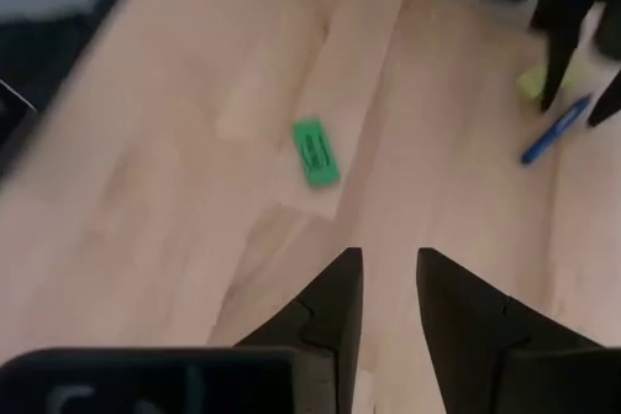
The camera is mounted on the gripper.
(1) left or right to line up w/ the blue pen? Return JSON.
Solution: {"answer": "right"}
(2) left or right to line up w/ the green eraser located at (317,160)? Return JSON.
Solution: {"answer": "left"}
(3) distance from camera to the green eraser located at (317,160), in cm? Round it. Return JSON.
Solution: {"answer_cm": 26}
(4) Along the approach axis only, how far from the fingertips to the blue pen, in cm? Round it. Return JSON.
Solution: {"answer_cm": 21}
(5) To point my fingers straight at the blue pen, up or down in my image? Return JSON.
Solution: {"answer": "up"}
